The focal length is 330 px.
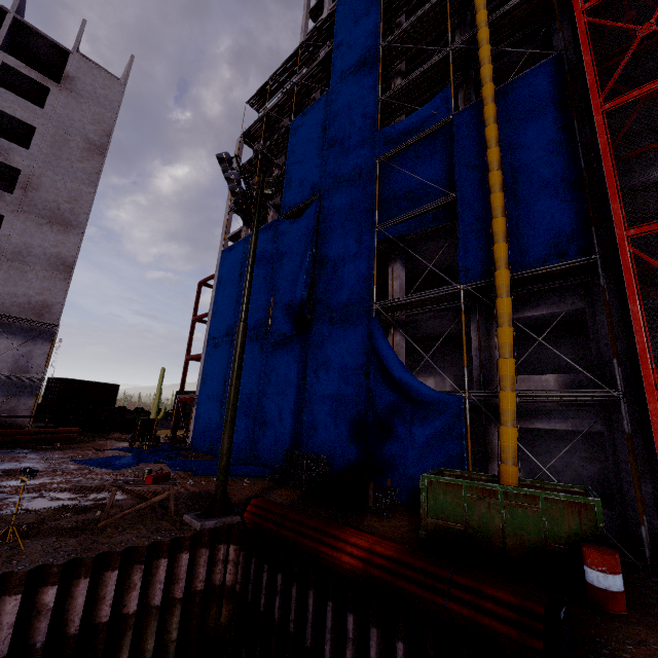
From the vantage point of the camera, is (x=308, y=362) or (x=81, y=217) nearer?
(x=308, y=362)

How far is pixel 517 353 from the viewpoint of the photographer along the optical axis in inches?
623

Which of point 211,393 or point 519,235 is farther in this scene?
point 211,393

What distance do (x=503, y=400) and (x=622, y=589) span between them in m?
4.39

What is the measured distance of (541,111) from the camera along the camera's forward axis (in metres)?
11.7

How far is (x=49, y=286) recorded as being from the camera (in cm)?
2538

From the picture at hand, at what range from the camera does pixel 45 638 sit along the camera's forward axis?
5922mm

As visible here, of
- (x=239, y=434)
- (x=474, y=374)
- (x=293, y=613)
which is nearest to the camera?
(x=293, y=613)

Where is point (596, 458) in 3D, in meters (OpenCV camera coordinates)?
(10.59, 5.10, 13.01)

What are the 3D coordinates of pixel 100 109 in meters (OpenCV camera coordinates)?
(-20.63, -19.80, 29.67)

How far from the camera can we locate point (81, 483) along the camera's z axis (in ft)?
40.6

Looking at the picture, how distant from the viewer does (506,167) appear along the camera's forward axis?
12117mm

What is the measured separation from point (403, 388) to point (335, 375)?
403 cm

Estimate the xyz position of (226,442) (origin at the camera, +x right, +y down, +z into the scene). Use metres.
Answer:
(-3.01, 3.35, 9.69)

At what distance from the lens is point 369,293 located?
1530cm

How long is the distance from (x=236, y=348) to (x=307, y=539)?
18.8 ft

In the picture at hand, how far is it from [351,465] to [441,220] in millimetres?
11187

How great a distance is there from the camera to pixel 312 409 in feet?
53.0

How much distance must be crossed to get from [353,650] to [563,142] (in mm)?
14828

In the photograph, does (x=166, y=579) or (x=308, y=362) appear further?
(x=308, y=362)

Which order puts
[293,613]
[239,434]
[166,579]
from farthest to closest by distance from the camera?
[239,434], [166,579], [293,613]

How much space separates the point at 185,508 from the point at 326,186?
57.1 ft

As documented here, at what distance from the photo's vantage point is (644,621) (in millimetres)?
5477
